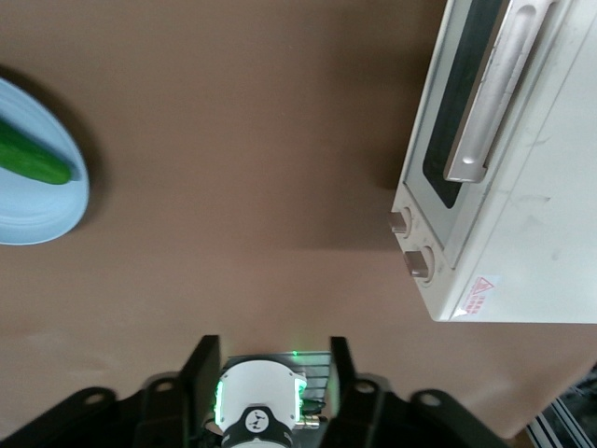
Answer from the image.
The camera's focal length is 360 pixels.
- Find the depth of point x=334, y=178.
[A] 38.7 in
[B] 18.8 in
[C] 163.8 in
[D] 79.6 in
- B
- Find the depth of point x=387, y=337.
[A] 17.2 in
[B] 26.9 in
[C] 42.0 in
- B
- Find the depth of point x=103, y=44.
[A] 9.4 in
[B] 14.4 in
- B
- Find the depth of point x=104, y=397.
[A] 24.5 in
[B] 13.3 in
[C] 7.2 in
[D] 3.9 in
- D
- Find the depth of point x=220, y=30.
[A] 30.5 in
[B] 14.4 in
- B
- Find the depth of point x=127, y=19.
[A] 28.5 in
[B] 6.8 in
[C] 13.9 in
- C
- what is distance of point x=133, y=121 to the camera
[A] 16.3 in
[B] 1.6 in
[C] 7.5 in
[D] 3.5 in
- A
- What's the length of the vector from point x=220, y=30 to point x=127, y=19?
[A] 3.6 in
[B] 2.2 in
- A
